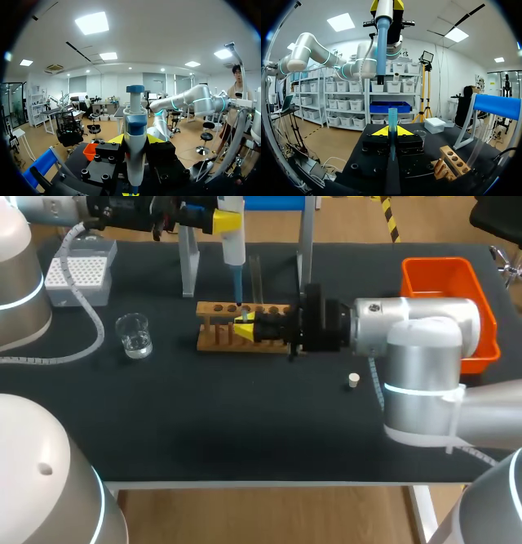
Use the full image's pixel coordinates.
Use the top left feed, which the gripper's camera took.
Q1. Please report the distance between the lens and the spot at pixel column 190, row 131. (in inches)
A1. 92.5 inches.

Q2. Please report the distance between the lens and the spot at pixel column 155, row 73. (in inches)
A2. 214.6 inches.

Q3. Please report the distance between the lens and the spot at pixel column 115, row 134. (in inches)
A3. 98.0 inches.

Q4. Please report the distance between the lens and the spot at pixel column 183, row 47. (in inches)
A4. 75.6 inches.

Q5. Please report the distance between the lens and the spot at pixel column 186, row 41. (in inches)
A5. 62.1 inches.

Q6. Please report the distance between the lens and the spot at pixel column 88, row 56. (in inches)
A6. 98.4 inches.

